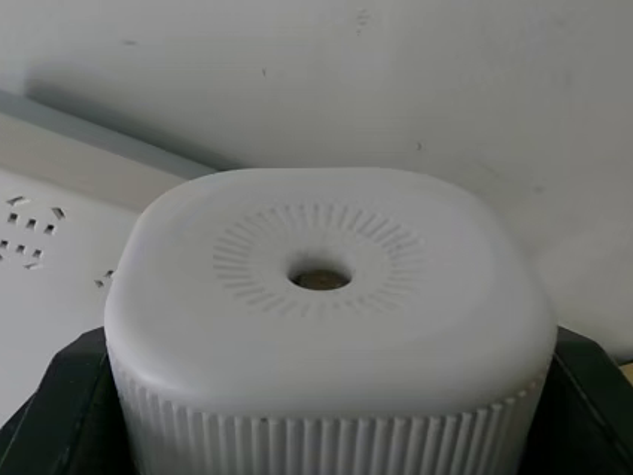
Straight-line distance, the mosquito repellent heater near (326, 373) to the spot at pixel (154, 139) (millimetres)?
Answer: 165 millimetres
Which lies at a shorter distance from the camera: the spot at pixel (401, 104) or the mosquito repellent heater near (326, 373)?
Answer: the mosquito repellent heater near (326, 373)
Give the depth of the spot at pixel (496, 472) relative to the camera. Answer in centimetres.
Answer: 7.0 centimetres
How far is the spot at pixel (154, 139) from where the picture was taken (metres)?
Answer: 0.207 metres
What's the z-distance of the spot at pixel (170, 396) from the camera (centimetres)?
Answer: 6.2 centimetres
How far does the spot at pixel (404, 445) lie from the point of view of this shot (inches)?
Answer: 2.5 inches
